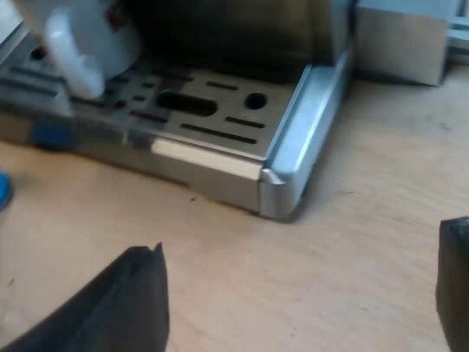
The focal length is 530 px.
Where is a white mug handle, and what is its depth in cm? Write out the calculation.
Pixel: (80, 69)
Opposite edges: (50, 16), (96, 97)
Size in the image = √((96 − 50)² + (97 − 16)²) = 93 px
True size ≈ 6.8 cm
Depth = focal length × true size ÷ size in the image = 530 × 6.8 ÷ 93 = 38.8 cm
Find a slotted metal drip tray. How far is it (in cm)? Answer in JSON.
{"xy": [218, 111], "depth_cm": 42.9}
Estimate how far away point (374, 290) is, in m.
0.386
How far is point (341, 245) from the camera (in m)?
0.410
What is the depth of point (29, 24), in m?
0.415
